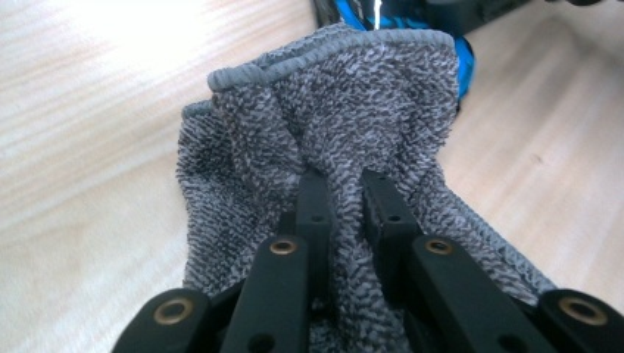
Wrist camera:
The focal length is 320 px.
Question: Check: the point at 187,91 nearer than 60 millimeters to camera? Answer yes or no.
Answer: No

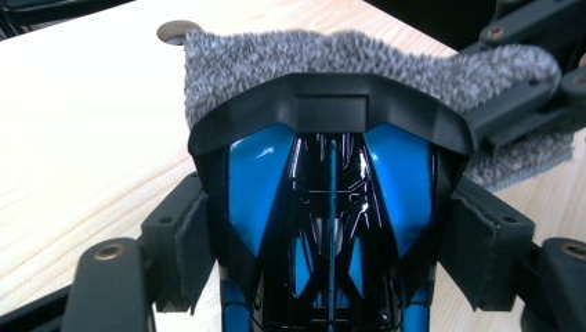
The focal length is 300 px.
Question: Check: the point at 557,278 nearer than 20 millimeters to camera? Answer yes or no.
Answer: No

